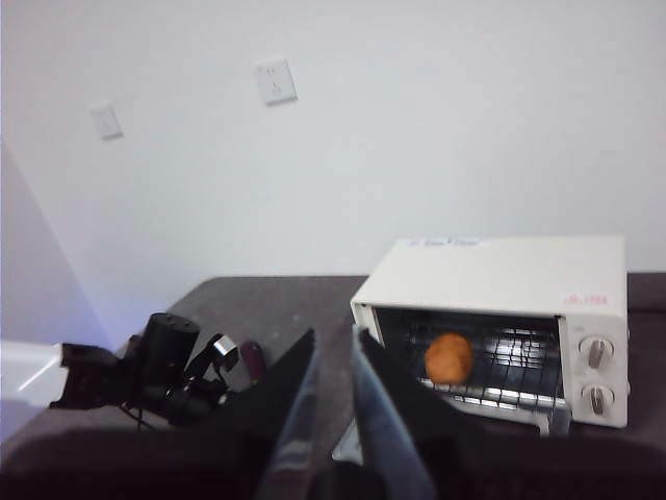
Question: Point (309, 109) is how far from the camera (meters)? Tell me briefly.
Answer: The distance from the camera to point (309, 109) is 1.049 m.

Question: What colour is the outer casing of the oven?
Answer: White or off-white

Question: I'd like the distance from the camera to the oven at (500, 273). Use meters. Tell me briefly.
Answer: The camera is separated from the oven at (500, 273) by 0.677 m.

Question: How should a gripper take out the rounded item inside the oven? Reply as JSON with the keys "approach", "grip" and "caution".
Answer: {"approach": "enter through the open front of the oven", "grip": "close gently on both sides of the item", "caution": "avoid hitting the oven's frame or wire rack"}

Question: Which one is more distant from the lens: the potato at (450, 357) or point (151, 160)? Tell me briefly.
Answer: For the potato at (450, 357) versus point (151, 160), the deeper object is point (151, 160).

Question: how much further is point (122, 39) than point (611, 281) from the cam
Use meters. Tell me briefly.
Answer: Taking point (611, 281) as the reference, point (122, 39) is farther away by 0.545 m.

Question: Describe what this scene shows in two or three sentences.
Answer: A small countertop oven with two knobs sits on a dark table against a plain wall, with a rounded orange-brown item inside it. To the left is a black robot arm, with a small dark purple object near it. Two wall plates are mounted on the wall, and the blurred gripper fingers are in the foreground.

